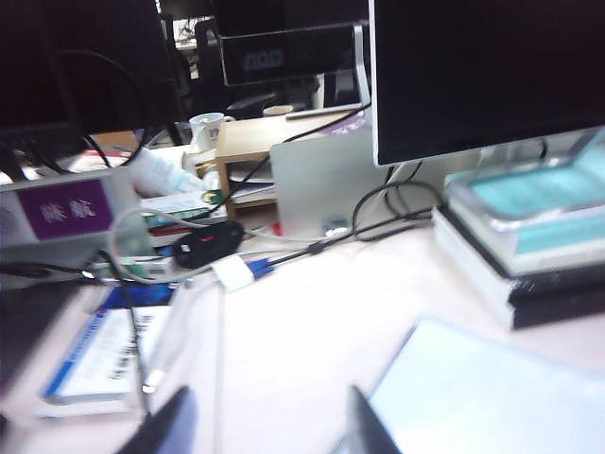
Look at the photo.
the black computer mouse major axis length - 103 millimetres
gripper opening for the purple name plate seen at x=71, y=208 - 105 millimetres
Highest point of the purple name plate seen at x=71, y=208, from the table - 134 millimetres
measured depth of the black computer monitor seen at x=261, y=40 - 685 millimetres
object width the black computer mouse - 52 millimetres
